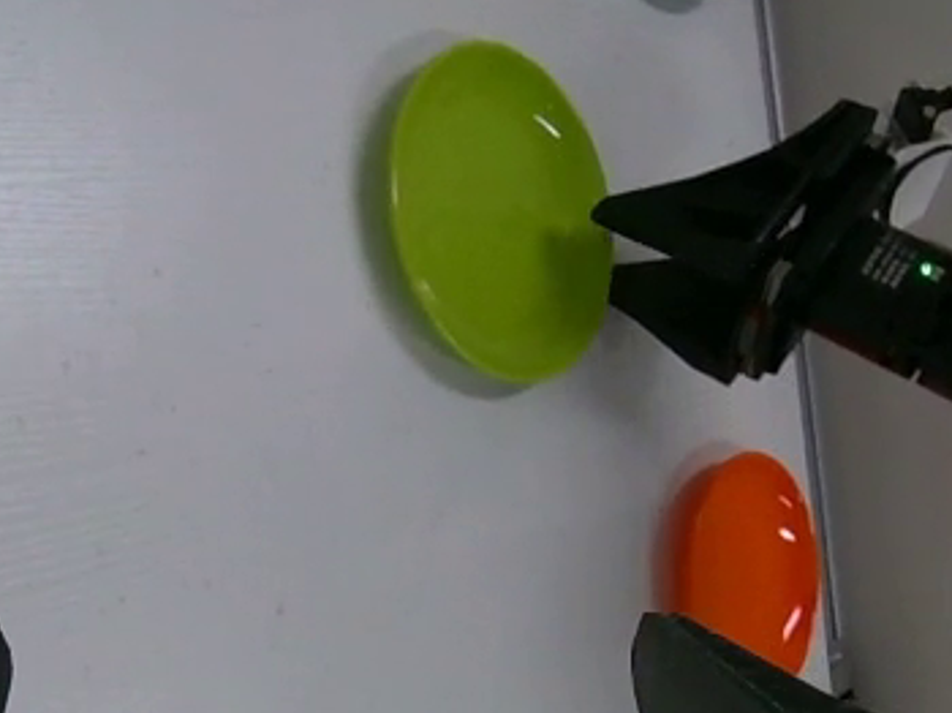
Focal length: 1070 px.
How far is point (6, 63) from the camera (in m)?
0.34
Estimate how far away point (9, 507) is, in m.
0.34
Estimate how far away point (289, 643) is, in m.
0.41
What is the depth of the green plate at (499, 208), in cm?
47.1
